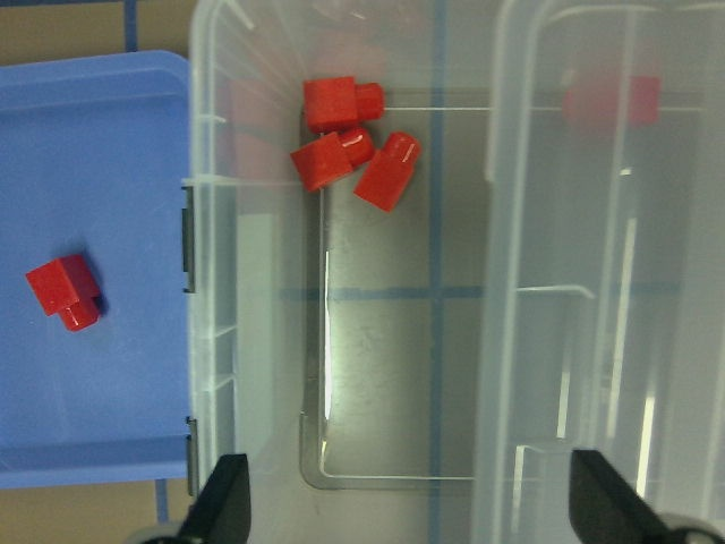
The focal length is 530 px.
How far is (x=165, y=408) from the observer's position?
0.446 m

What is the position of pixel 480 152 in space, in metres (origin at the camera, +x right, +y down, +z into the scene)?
(0.089, -0.094, 0.408)

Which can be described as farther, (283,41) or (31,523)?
(31,523)

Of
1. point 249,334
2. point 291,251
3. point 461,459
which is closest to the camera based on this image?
point 249,334

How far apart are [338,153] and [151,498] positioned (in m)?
0.337

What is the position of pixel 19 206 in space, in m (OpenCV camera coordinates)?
(-0.282, -0.055, 0.427)

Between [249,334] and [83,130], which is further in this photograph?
[83,130]

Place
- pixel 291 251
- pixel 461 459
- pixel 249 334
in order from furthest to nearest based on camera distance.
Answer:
pixel 461 459 > pixel 291 251 > pixel 249 334

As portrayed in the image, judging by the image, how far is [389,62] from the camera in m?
0.381

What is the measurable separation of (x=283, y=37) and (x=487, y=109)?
0.555 ft

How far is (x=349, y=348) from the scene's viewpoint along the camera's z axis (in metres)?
0.432

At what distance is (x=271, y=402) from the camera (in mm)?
352

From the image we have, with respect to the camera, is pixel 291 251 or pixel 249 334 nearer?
pixel 249 334

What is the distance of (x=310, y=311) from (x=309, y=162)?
0.399ft

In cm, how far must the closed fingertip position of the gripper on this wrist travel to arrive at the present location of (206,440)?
14.7

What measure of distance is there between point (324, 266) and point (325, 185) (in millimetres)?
65

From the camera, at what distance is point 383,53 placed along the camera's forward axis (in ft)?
1.203

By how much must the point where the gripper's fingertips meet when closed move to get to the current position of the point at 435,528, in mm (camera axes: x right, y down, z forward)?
(48, 161, 291)

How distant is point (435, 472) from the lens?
0.444 metres

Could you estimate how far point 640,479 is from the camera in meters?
0.437

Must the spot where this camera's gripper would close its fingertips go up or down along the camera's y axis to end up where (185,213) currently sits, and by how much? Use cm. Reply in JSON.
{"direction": "up", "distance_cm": 8.8}

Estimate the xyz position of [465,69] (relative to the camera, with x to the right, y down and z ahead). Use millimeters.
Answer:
(75, -154, 395)

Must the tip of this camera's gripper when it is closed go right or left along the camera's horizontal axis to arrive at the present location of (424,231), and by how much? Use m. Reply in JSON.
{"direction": "right", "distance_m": 0.034}

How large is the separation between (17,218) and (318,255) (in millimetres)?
249

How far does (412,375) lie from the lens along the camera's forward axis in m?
0.433

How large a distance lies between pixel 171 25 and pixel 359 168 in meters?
0.181

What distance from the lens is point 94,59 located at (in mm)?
385
